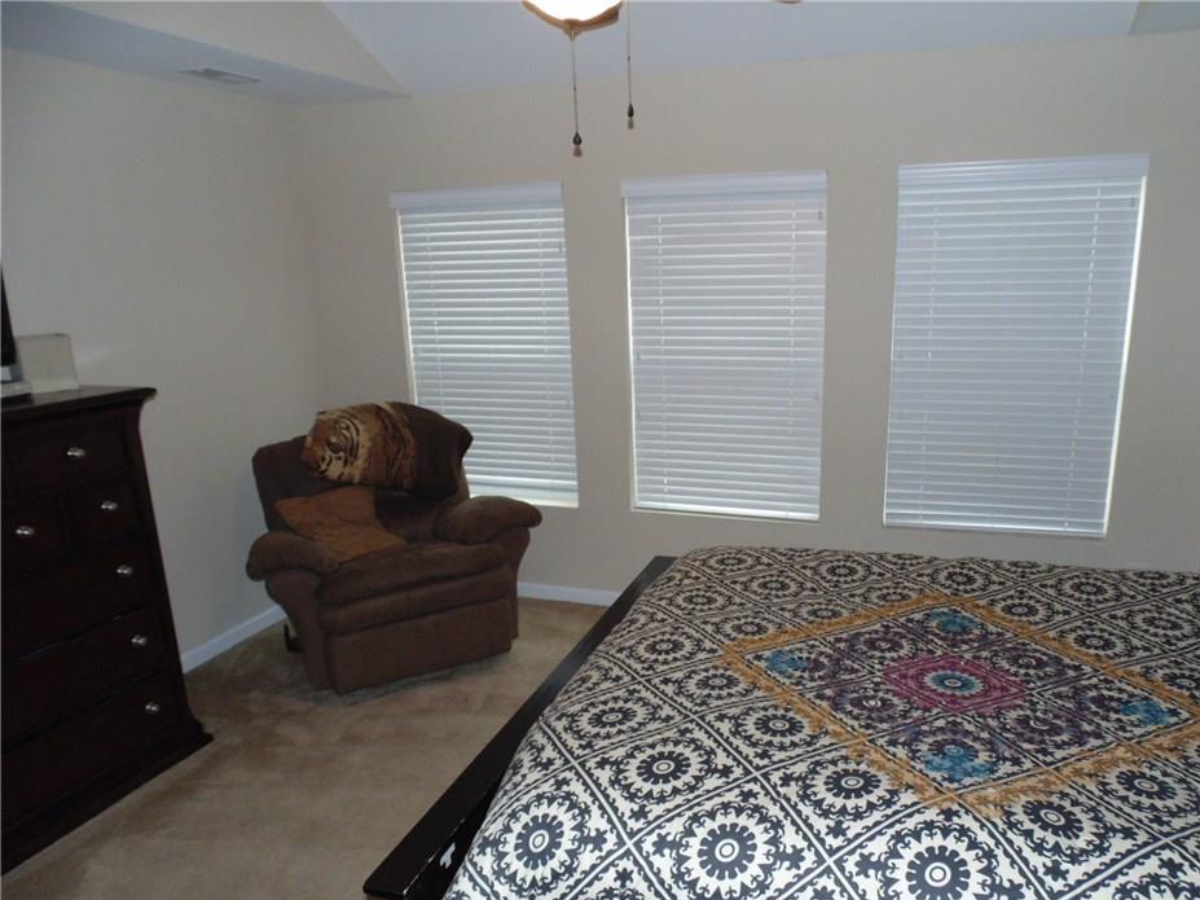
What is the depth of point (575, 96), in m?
1.980
